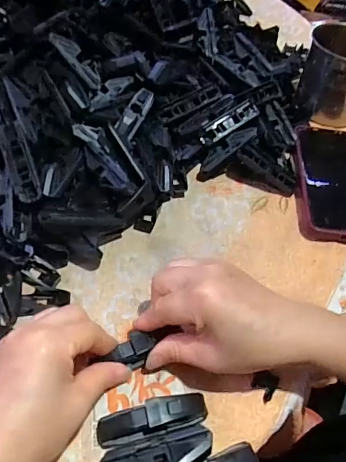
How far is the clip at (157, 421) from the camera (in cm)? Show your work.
Endpoints: (96, 433), (205, 401)
True size ≈ 7.9 cm
Apparent size = √((205 - 96)² + (433 - 401)²) = 114 px
Focal length ≈ 400 px
Distance = focal length · true size / apparent size = 400 · 7.9 / 114 = 27.7 cm
